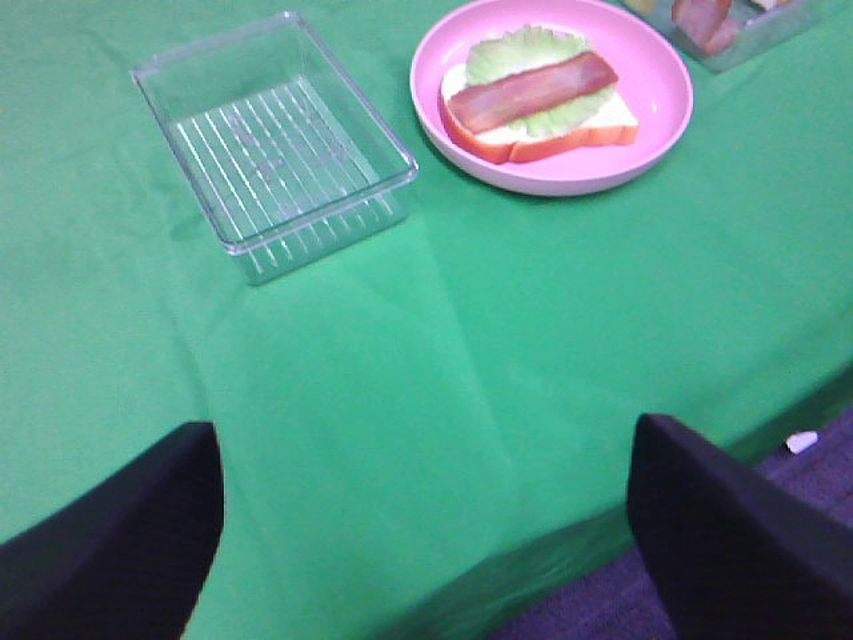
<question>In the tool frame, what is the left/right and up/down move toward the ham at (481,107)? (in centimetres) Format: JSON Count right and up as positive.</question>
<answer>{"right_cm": 4.8, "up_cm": 2.7}</answer>
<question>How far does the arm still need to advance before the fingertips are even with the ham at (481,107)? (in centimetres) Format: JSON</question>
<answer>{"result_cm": 39.4}</answer>
